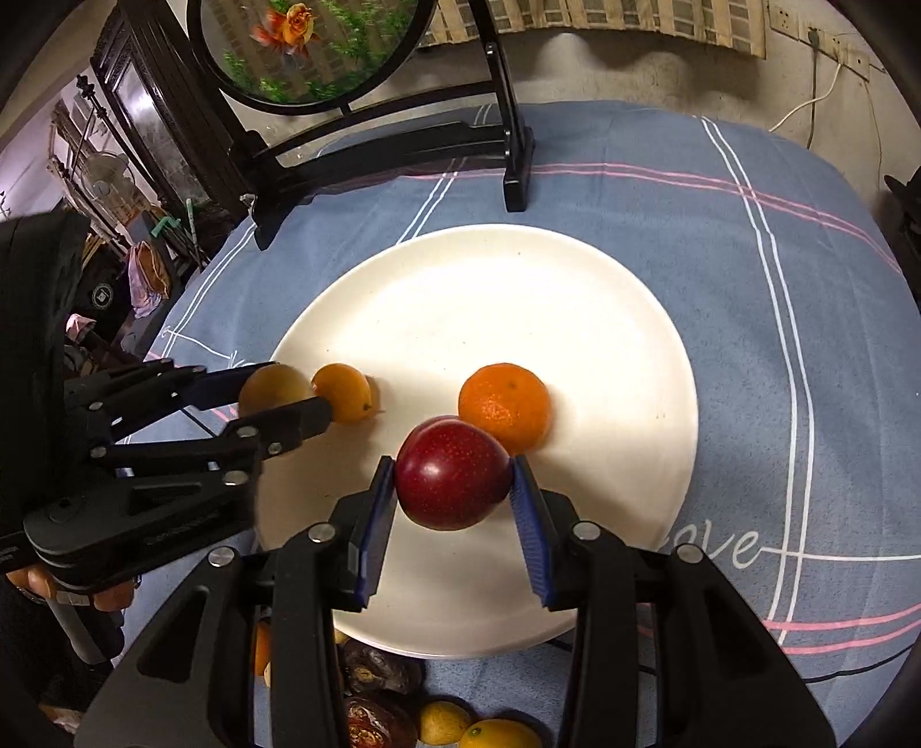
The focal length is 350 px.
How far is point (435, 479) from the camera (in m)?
0.10
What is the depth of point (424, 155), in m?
0.33
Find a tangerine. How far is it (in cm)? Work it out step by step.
Position in the image: (506, 405)
Edge pixels: (470, 377), (549, 434)
Apparent size = sqrt((549 - 470)^2 + (434 - 377)^2) = 97 px
True size: about 4.5 cm
Distance from the camera = focal length * true size / apparent size = 350 * 4.5 / 97 = 16.2 cm
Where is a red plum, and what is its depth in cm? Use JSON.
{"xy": [452, 472], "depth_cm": 10.1}
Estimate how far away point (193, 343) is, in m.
0.33
